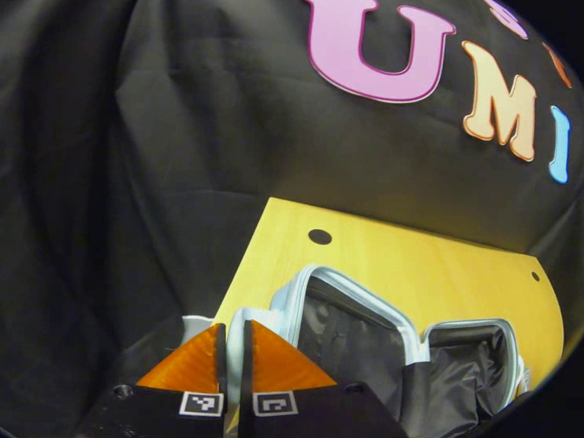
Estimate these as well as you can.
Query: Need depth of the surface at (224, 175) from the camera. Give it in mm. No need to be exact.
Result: 594 mm
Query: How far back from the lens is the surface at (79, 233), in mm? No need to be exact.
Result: 374 mm
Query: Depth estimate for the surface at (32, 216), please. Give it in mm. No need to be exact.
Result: 247 mm
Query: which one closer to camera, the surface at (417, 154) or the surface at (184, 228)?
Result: the surface at (417, 154)
